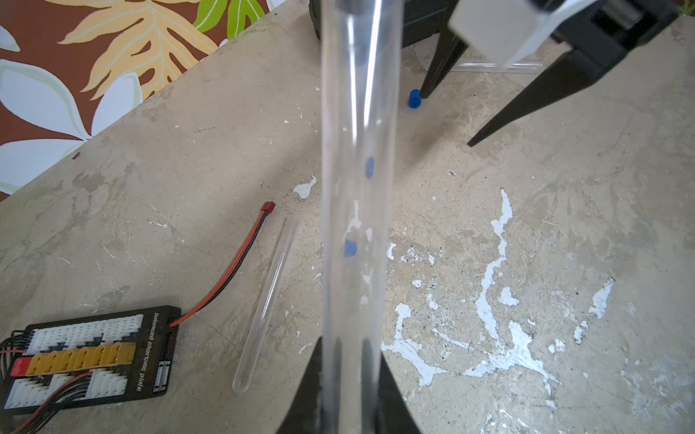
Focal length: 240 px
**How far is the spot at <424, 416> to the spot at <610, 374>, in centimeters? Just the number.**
15

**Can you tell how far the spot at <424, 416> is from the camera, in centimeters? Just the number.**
19

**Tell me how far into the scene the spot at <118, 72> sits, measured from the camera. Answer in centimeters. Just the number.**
36

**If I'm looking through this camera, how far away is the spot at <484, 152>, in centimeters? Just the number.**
28

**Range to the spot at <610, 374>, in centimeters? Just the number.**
19

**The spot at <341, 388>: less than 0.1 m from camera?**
yes

